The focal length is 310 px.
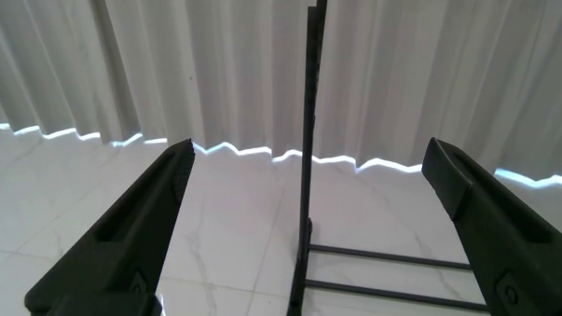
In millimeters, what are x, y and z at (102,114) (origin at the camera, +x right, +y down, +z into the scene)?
(-901, -221, 1522)

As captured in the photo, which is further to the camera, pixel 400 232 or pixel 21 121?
pixel 21 121

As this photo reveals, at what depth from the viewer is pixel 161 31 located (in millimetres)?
1267

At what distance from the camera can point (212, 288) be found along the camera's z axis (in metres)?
0.879

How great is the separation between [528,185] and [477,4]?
2.751 ft

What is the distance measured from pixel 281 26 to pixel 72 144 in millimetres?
1210

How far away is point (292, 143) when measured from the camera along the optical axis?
1461 mm

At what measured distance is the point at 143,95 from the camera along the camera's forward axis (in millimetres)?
1441

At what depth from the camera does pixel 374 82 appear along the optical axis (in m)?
1.224

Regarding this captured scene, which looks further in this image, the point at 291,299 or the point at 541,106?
the point at 541,106

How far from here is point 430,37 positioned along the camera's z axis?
1115 mm

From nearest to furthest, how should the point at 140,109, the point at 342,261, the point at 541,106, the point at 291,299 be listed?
1. the point at 291,299
2. the point at 342,261
3. the point at 541,106
4. the point at 140,109

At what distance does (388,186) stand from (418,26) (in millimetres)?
648

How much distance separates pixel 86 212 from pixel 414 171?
1379mm

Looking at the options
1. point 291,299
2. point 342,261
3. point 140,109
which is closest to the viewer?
point 291,299

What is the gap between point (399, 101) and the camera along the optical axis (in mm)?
1267

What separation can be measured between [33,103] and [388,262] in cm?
183.2

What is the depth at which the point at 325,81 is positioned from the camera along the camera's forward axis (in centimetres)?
125.9

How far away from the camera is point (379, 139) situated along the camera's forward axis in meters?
1.367

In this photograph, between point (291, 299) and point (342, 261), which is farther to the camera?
point (342, 261)

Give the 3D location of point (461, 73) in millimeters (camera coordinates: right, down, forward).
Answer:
(708, -332, 1159)

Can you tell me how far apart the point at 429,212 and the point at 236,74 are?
971 millimetres

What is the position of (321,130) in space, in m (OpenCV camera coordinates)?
(0.184, -0.123, 1.377)
